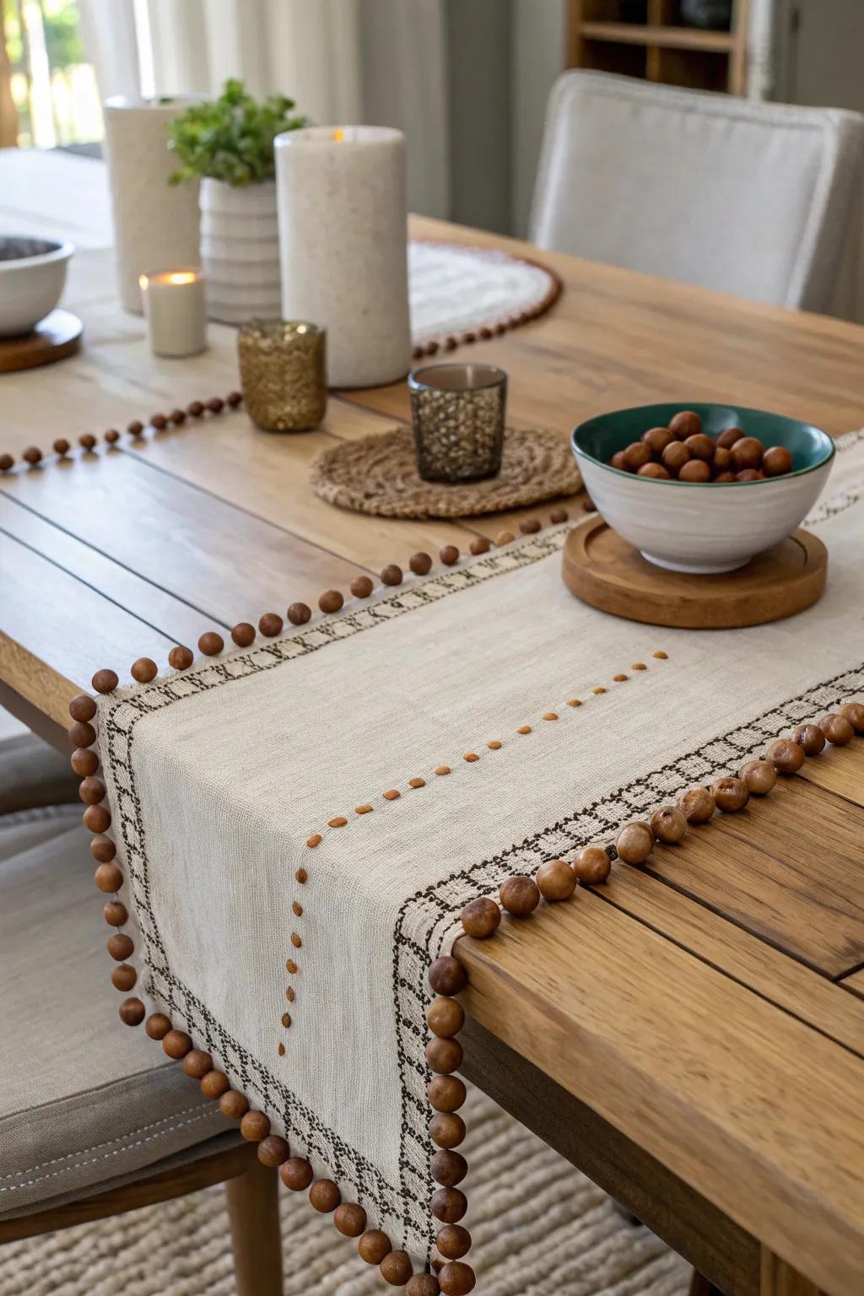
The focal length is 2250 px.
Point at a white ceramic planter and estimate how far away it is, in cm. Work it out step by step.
Location: (240, 251)
Endpoints: (234, 186), (245, 321)
Size in pixels = √((245 - 234)² + (321 - 186)²) = 135 px
True size ≈ 11.8 cm
Distance = focal length · true size / size in pixels = 2250 · 11.8 / 135 = 196.7 cm
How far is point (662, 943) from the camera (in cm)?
112.3
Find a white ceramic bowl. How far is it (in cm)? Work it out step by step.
Location: (702, 505)
Endpoints: (585, 485), (819, 493)
Size in pixels = √((819 - 585)² + (493 - 485)²) = 234 px
True size ≈ 13.9 cm
Distance = focal length · true size / size in pixels = 2250 · 13.9 / 234 = 133.7 cm
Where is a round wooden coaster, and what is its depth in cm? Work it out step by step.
Location: (692, 595)
Endpoints: (563, 575), (824, 587)
Size in pixels = √((824 - 563)² + (587 - 575)²) = 261 px
True size ≈ 15.8 cm
Distance = focal length · true size / size in pixels = 2250 · 15.8 / 261 = 136.2 cm
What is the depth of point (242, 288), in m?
1.97
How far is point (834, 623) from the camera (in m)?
1.35
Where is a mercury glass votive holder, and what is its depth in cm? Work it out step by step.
Location: (457, 420)
Endpoints: (457, 364), (457, 481)
Size in pixels = 481 - 364 = 117 px
True size ≈ 8.1 cm
Distance = focal length · true size / size in pixels = 2250 · 8.1 / 117 = 155.8 cm
